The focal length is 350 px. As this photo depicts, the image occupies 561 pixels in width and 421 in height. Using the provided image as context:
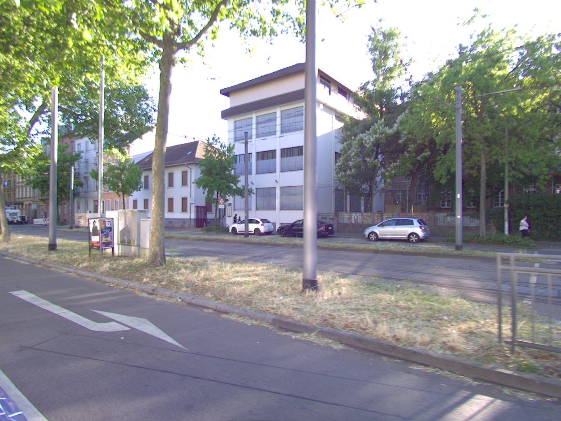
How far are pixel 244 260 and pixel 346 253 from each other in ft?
16.5

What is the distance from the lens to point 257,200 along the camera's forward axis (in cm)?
3648

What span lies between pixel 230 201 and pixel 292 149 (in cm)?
934

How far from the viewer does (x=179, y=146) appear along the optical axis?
58628mm

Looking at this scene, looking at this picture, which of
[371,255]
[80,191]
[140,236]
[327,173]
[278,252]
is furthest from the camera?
[80,191]

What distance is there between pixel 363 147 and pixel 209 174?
1441 centimetres

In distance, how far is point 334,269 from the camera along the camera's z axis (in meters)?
10.5

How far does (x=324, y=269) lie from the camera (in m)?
10.6

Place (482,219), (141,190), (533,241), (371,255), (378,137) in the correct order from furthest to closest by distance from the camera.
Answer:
(141,190), (378,137), (482,219), (533,241), (371,255)

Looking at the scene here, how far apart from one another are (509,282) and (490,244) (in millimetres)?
13385

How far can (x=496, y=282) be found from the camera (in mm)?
8538

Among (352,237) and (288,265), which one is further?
(352,237)

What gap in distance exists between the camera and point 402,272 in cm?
1022

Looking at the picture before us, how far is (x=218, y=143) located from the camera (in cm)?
3334

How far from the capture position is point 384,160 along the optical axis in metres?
32.7

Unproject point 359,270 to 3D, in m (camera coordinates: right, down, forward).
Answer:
(2.31, 1.71, 10.42)

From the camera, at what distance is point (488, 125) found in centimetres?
1926

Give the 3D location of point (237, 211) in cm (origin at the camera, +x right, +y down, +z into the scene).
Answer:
(-477, 4, 3808)

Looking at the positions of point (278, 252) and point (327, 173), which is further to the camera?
point (327, 173)

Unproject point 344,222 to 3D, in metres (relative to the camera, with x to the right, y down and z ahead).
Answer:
(5.56, 1.05, 30.89)

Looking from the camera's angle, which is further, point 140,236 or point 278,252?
point 278,252

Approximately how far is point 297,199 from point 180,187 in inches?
699

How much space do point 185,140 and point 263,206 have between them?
3015 cm
